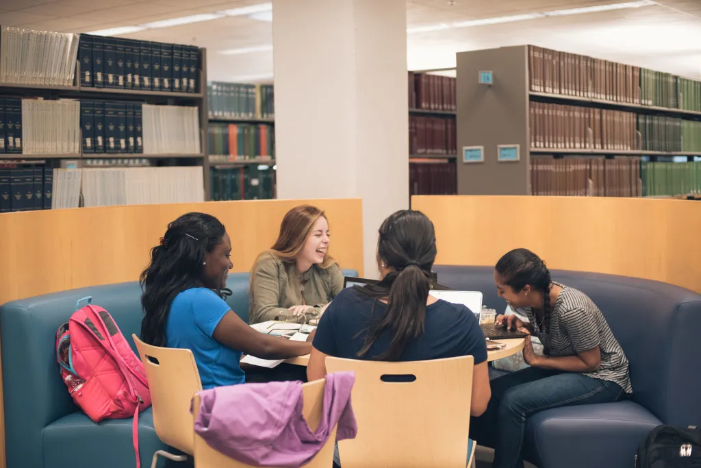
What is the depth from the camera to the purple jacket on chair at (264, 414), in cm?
150.0
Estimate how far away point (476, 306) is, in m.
2.797
